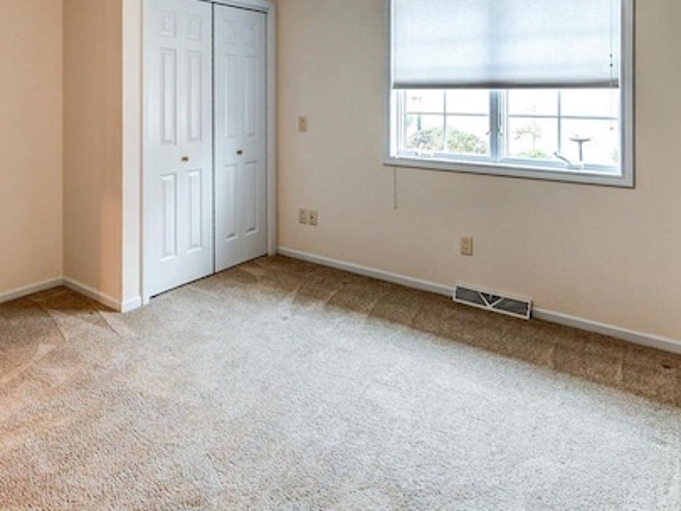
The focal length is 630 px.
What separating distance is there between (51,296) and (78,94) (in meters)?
1.33

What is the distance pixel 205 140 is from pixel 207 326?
1.50 m

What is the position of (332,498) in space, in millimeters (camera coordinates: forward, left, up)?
(2093, 32, -799)

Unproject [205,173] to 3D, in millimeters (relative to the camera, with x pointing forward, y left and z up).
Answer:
(4471, 973, 589)

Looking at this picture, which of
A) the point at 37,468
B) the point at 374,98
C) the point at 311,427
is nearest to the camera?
the point at 37,468

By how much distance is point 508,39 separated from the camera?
3829mm

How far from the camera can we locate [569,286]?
151 inches

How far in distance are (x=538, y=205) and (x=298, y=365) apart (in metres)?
1.78

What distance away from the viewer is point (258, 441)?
7.94 feet

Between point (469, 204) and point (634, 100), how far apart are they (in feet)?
3.61

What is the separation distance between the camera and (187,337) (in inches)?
136

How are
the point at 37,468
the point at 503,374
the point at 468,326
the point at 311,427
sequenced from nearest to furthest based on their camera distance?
the point at 37,468
the point at 311,427
the point at 503,374
the point at 468,326

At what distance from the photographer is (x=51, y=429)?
95.0 inches

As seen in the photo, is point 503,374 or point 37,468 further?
point 503,374

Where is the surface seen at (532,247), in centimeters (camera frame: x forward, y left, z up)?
(394, -114, 5)

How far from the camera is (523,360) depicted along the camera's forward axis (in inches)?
131

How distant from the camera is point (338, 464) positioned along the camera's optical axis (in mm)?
2294

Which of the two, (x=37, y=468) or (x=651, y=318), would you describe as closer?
(x=37, y=468)

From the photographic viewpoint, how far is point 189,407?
2652 mm

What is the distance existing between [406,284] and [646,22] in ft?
6.93

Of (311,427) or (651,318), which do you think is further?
(651,318)

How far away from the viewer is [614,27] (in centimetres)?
348

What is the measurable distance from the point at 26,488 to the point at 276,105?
3628mm
